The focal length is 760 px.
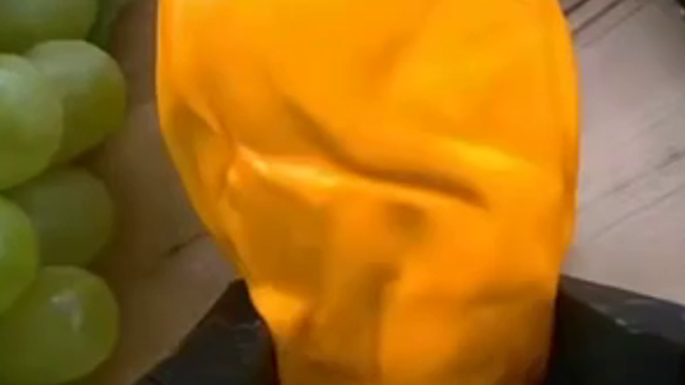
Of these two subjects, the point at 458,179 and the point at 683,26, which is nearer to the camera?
the point at 458,179

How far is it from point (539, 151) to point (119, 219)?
79mm

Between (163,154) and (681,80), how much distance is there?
0.298 ft

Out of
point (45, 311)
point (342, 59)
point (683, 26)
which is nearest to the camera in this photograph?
point (342, 59)

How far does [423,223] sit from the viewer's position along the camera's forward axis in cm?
8.2

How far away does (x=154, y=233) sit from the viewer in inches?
5.23

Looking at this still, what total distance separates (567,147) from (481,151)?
0.011 metres

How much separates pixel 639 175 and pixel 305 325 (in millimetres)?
73

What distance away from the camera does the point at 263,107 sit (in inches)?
3.21

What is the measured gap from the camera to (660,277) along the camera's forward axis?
0.431 ft

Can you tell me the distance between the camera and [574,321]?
3.32 inches

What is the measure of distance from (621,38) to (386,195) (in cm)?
7.1

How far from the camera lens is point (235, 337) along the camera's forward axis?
0.083 metres

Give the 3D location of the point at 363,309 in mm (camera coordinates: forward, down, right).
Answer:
(85, 13, 2)

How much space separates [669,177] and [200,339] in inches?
3.49

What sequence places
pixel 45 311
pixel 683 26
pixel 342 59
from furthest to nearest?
pixel 683 26 → pixel 45 311 → pixel 342 59

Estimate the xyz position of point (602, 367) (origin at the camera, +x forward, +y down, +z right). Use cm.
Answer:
(7.5, 1.7, 2.6)

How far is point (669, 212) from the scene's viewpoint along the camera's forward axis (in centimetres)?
13.1

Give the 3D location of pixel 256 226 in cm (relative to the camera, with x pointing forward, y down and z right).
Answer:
(8.6, 0.4, -1.0)

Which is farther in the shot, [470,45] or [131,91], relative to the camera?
[131,91]

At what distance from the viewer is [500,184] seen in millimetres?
82

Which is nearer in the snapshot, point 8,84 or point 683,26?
point 8,84

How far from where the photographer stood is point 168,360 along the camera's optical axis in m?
0.077
